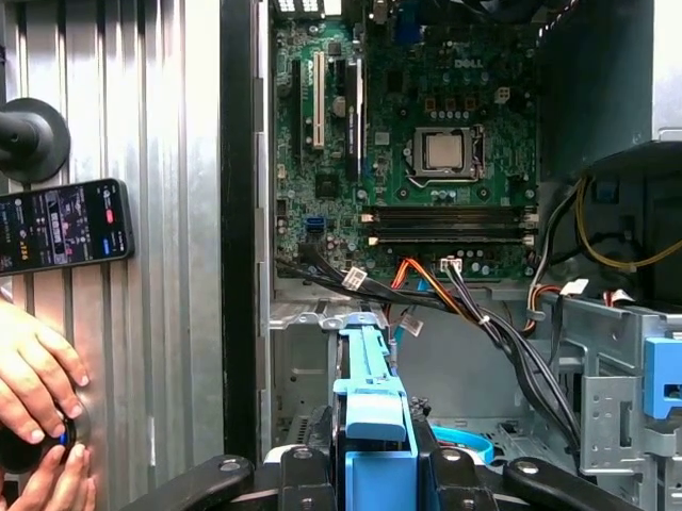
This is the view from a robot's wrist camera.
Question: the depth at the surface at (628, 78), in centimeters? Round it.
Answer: approximately 27 cm

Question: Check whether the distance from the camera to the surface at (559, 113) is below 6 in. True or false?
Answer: false

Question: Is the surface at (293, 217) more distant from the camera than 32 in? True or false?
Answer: false

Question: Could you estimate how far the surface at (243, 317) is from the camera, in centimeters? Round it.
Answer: approximately 24 cm

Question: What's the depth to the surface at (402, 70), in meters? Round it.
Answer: approximately 0.39 m

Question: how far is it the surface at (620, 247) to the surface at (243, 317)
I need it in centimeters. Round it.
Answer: approximately 36 cm

